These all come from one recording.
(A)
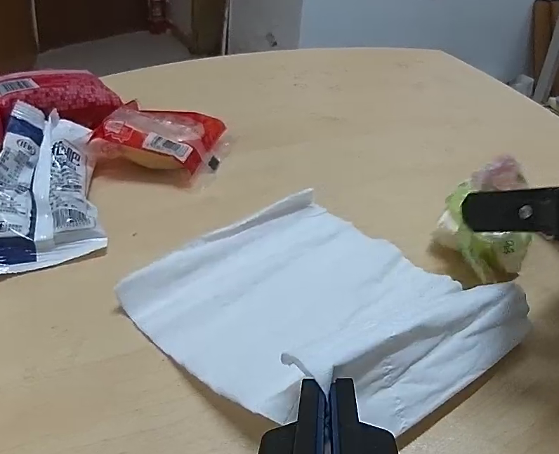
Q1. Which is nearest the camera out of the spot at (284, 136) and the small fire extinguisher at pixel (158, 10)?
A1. the spot at (284, 136)

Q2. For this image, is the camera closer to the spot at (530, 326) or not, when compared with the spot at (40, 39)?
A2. yes

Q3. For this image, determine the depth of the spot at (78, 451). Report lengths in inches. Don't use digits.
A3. five inches

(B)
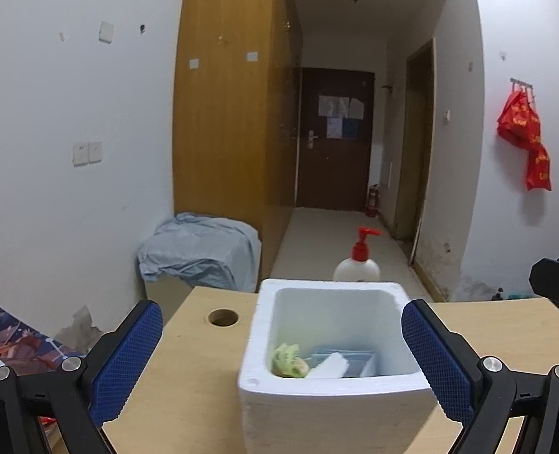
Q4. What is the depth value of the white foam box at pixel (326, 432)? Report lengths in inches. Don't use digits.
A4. eight inches

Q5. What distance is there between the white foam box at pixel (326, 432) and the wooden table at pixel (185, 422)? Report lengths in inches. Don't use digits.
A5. eight inches

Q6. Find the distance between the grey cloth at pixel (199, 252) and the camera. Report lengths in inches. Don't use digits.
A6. fifty-five inches

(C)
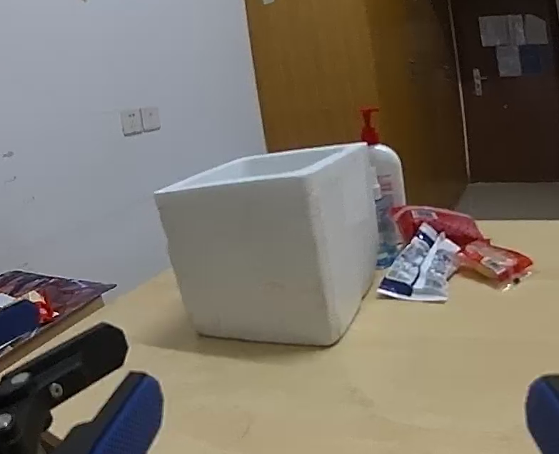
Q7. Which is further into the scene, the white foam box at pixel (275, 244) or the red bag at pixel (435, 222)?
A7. the red bag

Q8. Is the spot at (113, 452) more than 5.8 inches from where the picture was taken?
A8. no

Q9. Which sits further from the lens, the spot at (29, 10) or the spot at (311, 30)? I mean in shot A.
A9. the spot at (29, 10)

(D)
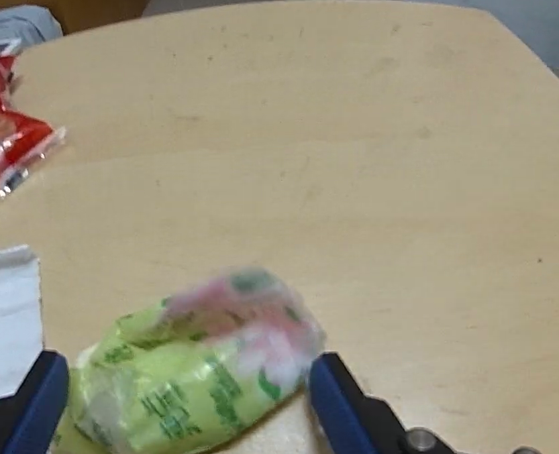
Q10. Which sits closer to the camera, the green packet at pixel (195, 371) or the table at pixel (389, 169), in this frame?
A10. the green packet

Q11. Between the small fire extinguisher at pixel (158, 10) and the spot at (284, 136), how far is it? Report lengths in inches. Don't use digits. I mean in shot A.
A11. one hundred forty-seven inches

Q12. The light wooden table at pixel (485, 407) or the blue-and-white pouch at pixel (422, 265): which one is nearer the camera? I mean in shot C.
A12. the light wooden table

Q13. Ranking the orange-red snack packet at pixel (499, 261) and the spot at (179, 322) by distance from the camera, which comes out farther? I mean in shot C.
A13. the spot at (179, 322)

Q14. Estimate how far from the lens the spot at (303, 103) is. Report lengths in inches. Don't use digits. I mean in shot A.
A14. fourteen inches

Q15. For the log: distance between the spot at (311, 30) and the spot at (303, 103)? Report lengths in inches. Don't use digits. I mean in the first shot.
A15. fifty-three inches

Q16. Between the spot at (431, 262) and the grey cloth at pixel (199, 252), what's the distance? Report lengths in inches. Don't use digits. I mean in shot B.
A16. sixty-eight inches

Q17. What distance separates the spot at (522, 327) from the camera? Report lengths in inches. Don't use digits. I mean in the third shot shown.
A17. fourteen inches

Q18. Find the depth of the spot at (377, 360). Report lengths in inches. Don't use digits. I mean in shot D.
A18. six inches

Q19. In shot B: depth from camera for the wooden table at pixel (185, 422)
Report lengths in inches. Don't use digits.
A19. twelve inches

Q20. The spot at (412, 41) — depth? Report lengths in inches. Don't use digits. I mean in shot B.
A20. ninety-three inches

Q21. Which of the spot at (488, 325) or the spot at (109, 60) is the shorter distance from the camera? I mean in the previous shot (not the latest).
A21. the spot at (488, 325)

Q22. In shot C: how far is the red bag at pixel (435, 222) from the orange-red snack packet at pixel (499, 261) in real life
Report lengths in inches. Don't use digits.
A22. four inches

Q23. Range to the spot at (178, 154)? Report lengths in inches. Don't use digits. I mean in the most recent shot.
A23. eight inches

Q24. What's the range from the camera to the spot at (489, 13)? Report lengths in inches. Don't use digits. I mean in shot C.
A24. one hundred thirty-six inches

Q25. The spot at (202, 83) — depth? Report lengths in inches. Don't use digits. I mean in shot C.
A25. sixty-eight inches

